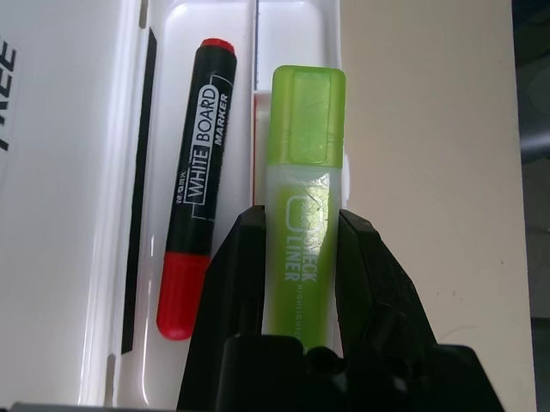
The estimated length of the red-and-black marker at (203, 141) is 4.9 inches.
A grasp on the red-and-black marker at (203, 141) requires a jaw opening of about 0.6 inches.
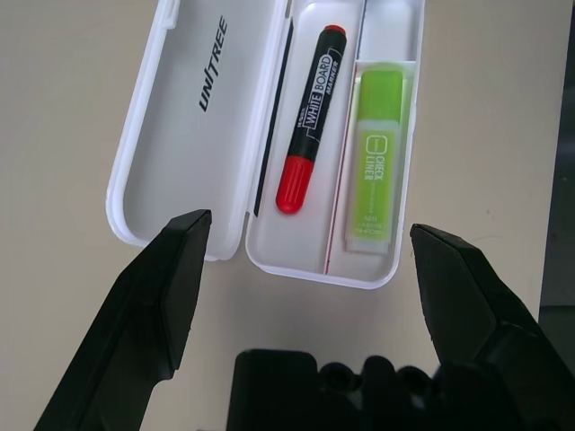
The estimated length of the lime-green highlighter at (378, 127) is 4.4 inches.
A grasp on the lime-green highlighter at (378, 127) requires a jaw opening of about 0.9 inches.
